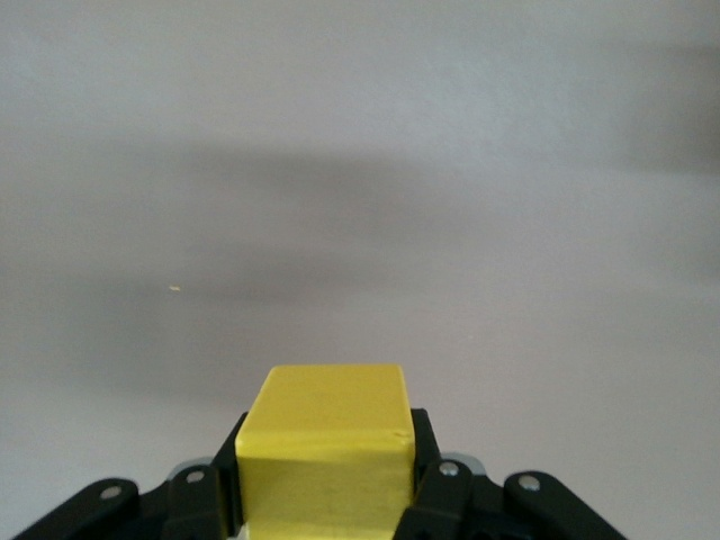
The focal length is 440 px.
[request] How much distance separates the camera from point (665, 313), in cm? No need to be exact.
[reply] 42
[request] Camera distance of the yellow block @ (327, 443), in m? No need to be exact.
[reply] 0.12
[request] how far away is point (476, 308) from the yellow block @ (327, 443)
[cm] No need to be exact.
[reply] 34
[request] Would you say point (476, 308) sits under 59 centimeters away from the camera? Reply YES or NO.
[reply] YES
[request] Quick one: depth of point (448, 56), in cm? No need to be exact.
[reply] 37
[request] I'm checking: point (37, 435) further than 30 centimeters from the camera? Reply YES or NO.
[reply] YES
